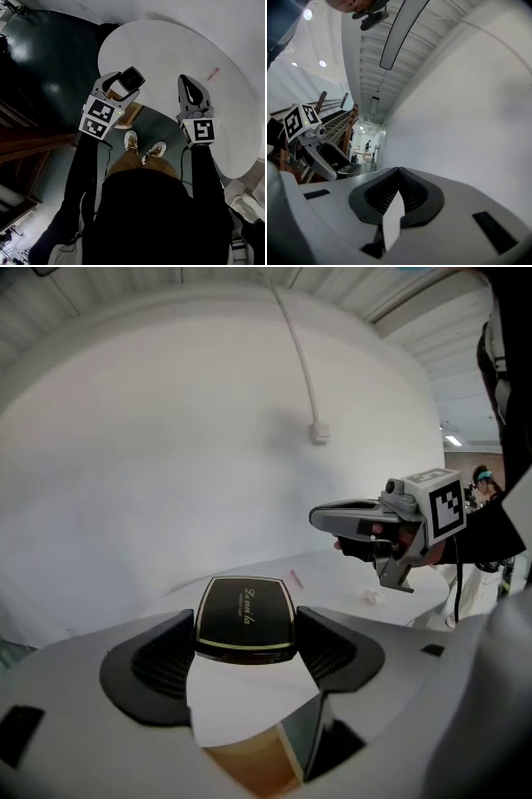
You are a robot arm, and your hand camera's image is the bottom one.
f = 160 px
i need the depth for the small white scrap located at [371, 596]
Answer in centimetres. 44.3cm.
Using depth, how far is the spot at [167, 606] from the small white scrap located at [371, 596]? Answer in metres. 0.720m.
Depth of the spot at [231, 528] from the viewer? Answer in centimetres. 64.9cm.
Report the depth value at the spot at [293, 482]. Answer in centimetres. 68.7cm.
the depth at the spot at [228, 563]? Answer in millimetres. 685mm.
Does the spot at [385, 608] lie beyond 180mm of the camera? Yes.
